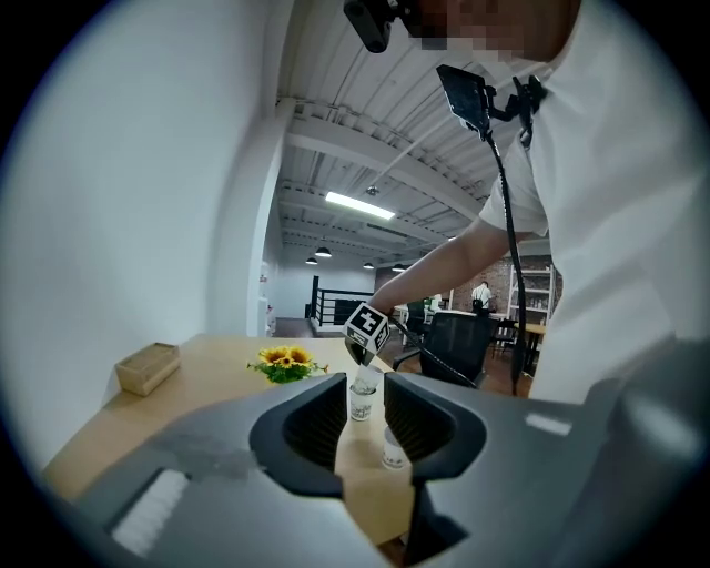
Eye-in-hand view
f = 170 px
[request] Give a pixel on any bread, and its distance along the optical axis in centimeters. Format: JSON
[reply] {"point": null, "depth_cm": null}
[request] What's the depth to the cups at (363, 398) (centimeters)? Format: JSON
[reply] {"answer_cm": 38.3}
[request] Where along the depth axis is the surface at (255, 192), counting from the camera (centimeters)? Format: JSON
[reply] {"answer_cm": 104.5}
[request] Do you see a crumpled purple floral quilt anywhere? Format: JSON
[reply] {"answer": false}
